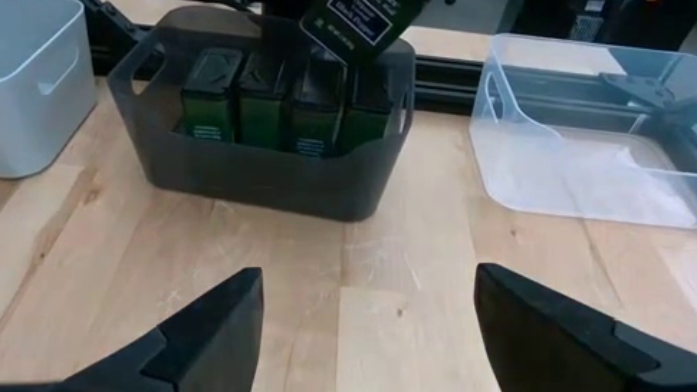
Straight-line distance, the dark tray near (260, 174) to the tin near (359, 3): 12.5 cm.
Along the camera's viewing axis, the dark tray near (260, 174) is 30.8 cm out.
The depth of the tin near (359, 3) is 29.4 cm.
Pixel (266, 240) has a depth from the camera of 31.3 cm.
The estimated depth of pixel (387, 99) from the camera is 29.9 cm.
